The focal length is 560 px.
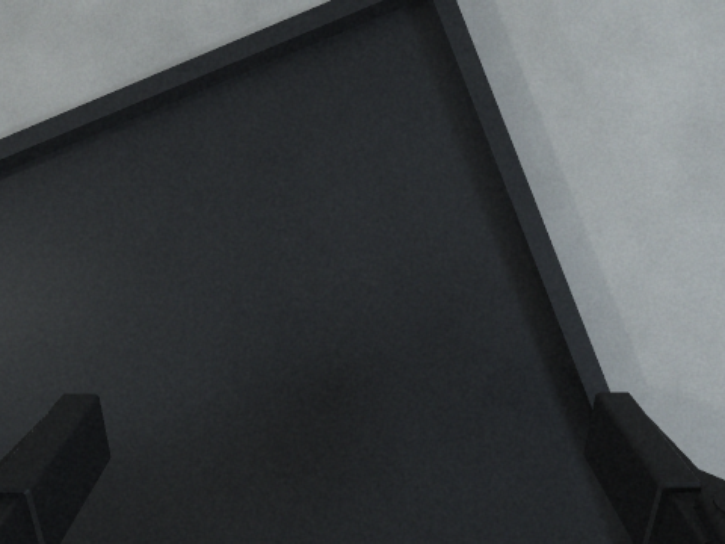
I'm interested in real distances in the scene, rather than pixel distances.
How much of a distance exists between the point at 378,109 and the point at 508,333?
3.17 inches

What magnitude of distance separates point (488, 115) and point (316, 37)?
0.197ft

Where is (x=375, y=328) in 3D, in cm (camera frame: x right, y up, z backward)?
(0.4, -1.8, -17.4)

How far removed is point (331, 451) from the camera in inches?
6.84

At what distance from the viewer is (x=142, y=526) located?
180 mm

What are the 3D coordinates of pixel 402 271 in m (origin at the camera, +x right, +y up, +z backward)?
(0.013, 0.000, -0.173)

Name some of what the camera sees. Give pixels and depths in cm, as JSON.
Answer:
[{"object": "tray", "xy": [259, 301], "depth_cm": 17.8}]

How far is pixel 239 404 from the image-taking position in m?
0.18

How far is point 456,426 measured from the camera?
0.556ft

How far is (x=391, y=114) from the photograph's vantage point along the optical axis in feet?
0.58

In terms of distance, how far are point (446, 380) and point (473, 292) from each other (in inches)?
1.11

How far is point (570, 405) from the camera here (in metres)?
0.17

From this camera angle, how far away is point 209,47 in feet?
0.61

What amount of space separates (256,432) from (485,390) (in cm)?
7.3

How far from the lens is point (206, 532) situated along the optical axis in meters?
0.18
